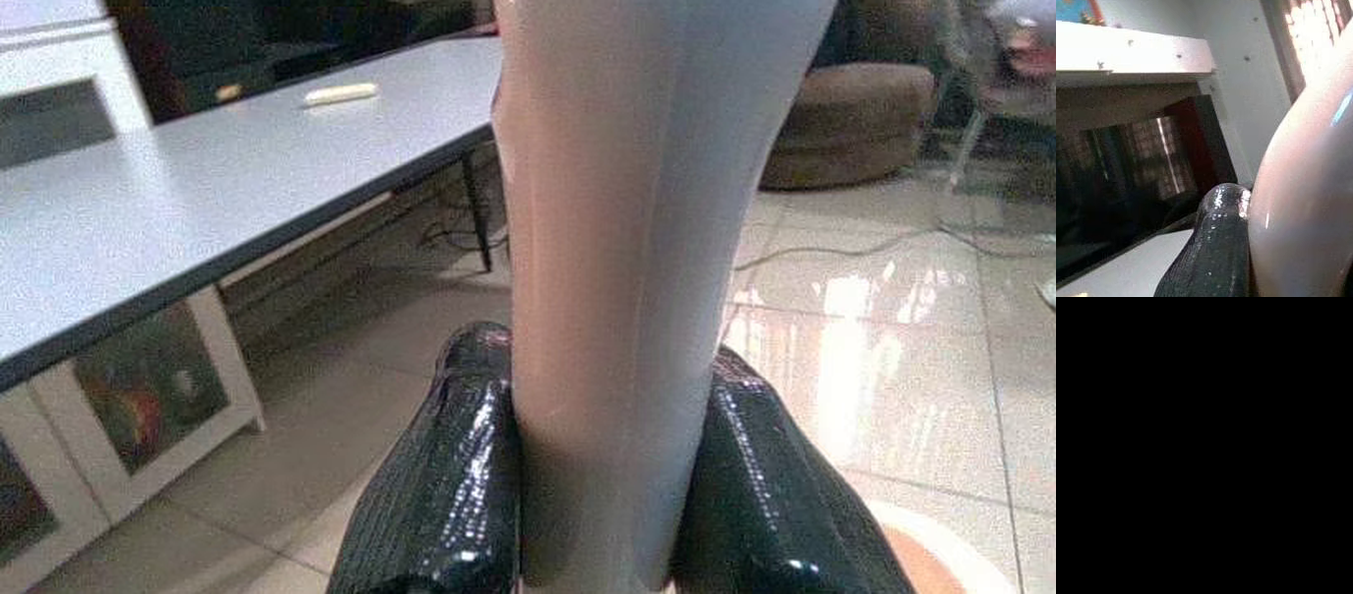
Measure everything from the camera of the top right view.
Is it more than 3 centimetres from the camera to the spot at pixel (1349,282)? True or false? True
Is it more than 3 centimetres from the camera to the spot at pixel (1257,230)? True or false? True
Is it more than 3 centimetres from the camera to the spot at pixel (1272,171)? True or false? True
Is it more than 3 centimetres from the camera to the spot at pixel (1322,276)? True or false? True
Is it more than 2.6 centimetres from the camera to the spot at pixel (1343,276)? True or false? True
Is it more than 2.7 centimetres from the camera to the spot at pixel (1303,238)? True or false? True
